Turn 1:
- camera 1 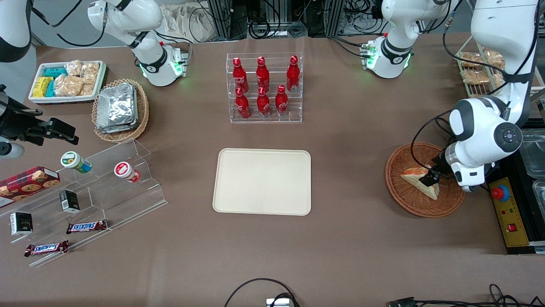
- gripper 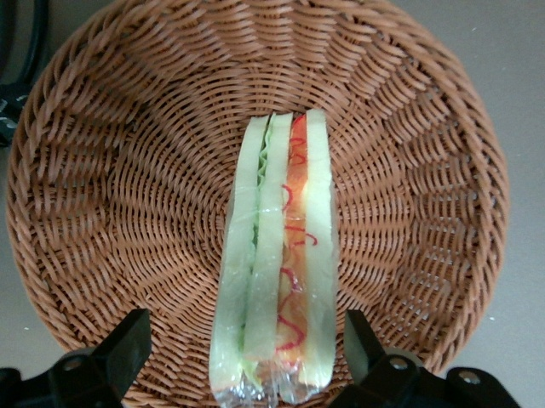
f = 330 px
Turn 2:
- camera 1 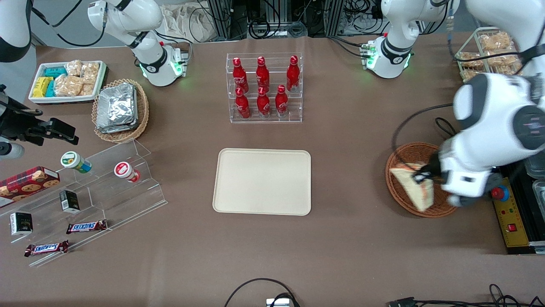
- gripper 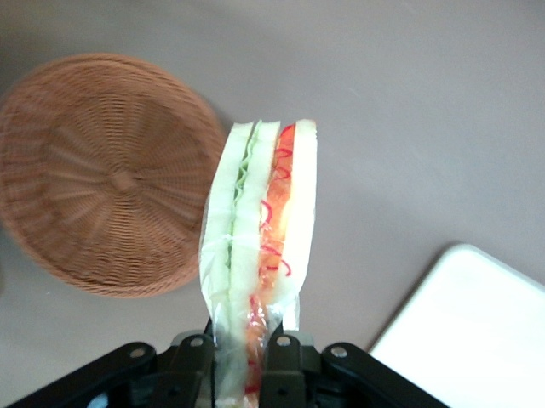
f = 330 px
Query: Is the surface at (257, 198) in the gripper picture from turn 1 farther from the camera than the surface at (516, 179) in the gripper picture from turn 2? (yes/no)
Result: No.
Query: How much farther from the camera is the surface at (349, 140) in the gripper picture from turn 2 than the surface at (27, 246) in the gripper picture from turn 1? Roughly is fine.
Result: 23 centimeters.
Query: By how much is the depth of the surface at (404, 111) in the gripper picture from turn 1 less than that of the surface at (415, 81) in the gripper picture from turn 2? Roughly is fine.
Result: 21 centimeters.
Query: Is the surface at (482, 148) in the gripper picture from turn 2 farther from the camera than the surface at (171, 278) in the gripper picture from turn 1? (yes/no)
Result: Yes.
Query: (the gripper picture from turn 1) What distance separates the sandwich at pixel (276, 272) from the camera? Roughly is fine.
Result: About 15 centimeters.
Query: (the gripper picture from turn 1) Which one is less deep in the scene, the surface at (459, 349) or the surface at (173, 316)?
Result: The surface at (459, 349).
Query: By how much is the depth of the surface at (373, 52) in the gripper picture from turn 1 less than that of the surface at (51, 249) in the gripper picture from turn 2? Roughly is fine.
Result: 24 centimeters.
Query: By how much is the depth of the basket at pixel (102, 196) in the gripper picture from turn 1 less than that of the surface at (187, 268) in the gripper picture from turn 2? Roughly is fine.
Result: 18 centimeters.
